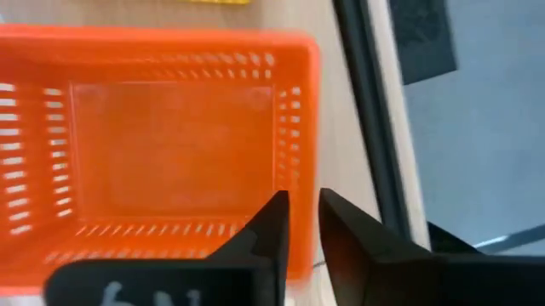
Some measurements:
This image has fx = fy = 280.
Q: Please identify which of the surface at [197, 151] and the surface at [490, 204] is nearest the camera. Format: JSON
A: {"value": "surface at [197, 151]"}
Q: is the surface at [334, 92] closer than 9 cm to the camera
Format: JSON
A: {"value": false}
Q: how far away is the surface at [145, 17] from the camera in this shot
(in cm) Format: JSON
A: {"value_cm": 18.2}
Q: Give me the range from the camera to the surface at [344, 175]. (in cm) Format: JSON
A: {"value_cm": 21.2}
Q: Give the depth of the surface at [480, 74] relative to the camera. (in cm) Format: JSON
A: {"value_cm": 115.8}
